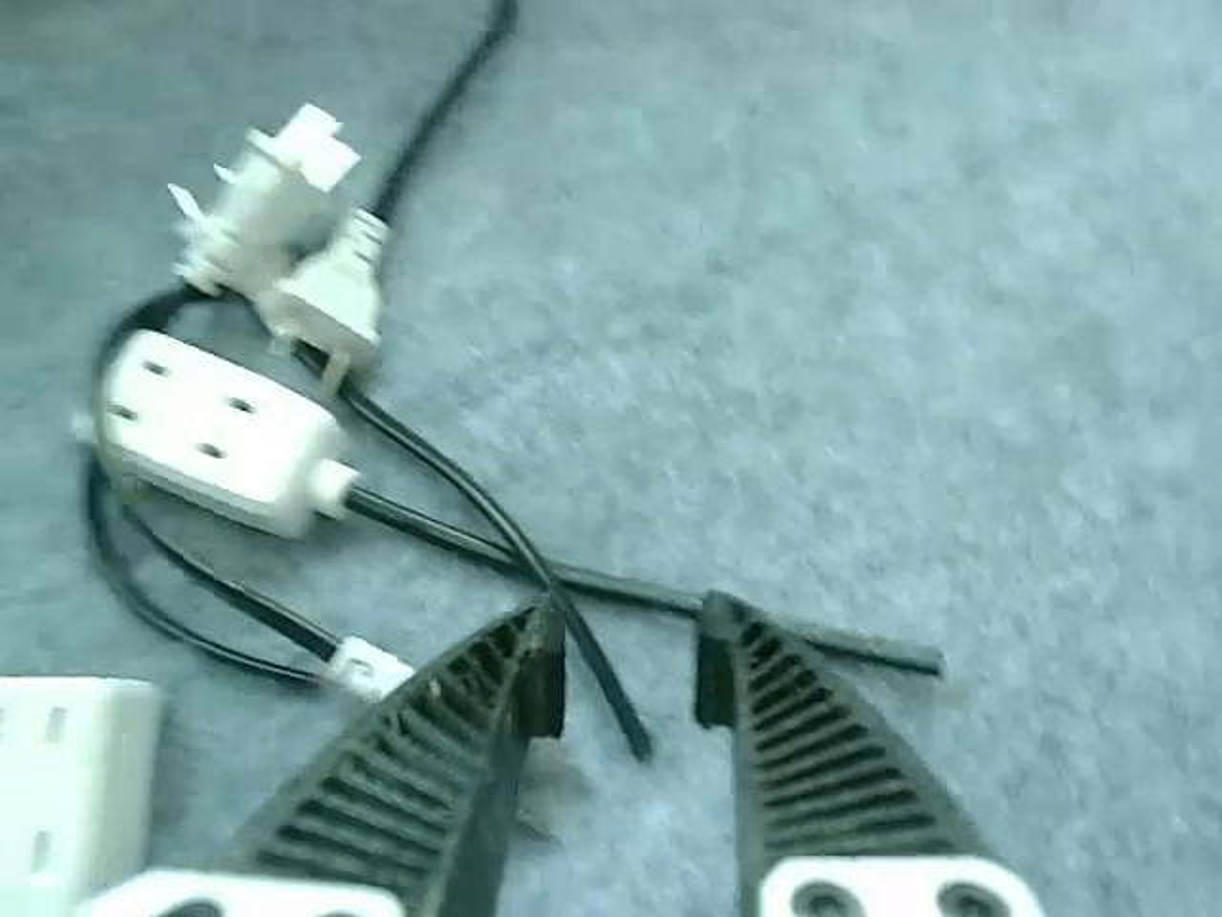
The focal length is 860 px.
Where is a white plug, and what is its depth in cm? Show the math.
Location: (210, 430)
Endpoints: (103, 382), (346, 492)
Apparent size = √((346 - 103)² + (492 - 382)²) = 267 px
Physical size ≈ 5.7 cm
Depth = focal length · physical size / apparent size = 860 · 5.7 / 267 = 18.4 cm
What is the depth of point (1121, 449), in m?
0.20
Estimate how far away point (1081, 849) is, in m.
0.17
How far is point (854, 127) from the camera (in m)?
0.23
